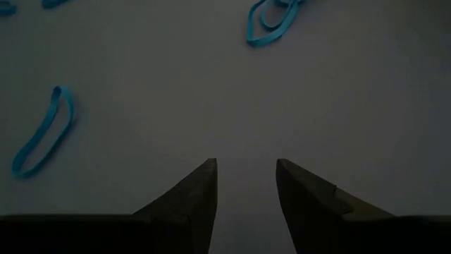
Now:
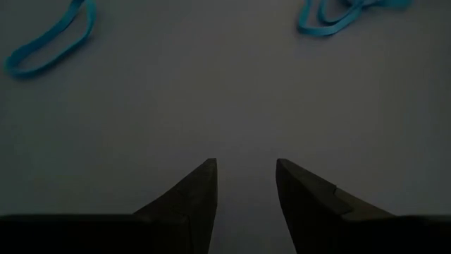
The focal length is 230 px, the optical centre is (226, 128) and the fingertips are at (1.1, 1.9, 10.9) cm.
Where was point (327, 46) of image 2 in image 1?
[277, 50]
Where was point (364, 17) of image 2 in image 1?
[303, 11]
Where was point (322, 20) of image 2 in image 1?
[266, 27]
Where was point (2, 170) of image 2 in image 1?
out of view
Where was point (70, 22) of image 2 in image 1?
[55, 114]
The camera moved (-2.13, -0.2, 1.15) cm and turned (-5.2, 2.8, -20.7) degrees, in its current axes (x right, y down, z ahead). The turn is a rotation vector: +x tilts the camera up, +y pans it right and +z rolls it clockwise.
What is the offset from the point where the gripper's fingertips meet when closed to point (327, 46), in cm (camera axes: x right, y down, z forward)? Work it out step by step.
Match in image 1: (277, 50)
Lens distortion: small
Without the rotation = (277, 50) rotated by (5.2, -2.8, 20.7) degrees = (295, 49)
Shift in x = 295 - 327 = -32 px
Pixels from centre = 295 - 226 = 69 px
Depth = (focal length × move right - pixels from centre × move ahead) / shift = (230 × (-2.13) - 69 × 1.15) / (-32) = (-489.9 - 79.35) / (-32) = -569.25 / (-32) = 17.8 cm
Right of the camera = (x - centre x) × depth / focal length = (327 - 226) × 17.8 / 230 = 7.8 cm
Down from the camera = (y - centre y) × depth / focal length = (46 - 128) × 17.8 / 230 = -6.3 cm
From the fingertips = (right, down, depth) - fingertips = (7.8, -6.3, 17.8) - (1.1, 1.9, 10.9) = (6.7, -8.2, 6.9) cm
Between the fingers? no
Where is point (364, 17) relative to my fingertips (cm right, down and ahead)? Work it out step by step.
Match in image 1: (303, 11)
Lens distortion: small
Without the rotation = (303, 11) rotated by (5.2, -2.8, 20.7) degrees = (335, 21)
Shift in x = 335 - 364 = -29 px
Pixels from centre = 335 - 226 = 109 px
Depth = (focal length × move right - pixels from centre × move ahead) / shift = (230 × (-2.13) - 109 × 1.15) / (-29) = (-489.9 - 125.35) / (-29) = -615.25 / (-29) = 21.2 cm
Right of the camera ≈ 12.9 cm
Down from the camera ≈ -10.3 cm
From the fingertips = (right, down, depth) - fingertips = (12.9, -10.3, 21.2) - (1.1, 1.9, 10.9) = (11.8, -12.2, 10.3) cm
Between the fingers? no
